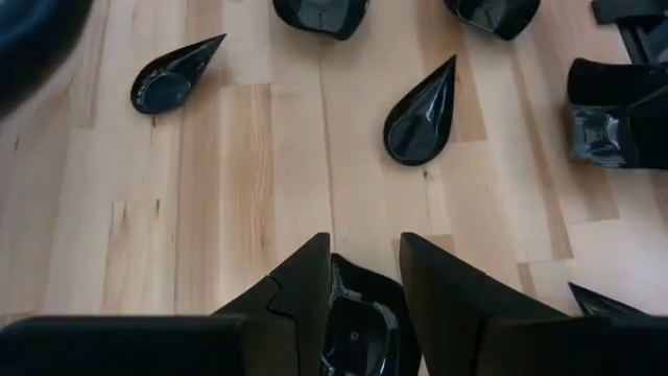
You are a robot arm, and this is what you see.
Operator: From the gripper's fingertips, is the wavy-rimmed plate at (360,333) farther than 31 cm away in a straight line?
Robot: No.
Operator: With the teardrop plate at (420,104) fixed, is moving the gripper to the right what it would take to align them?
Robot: Yes.
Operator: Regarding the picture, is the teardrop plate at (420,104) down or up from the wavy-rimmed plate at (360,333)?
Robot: Up.
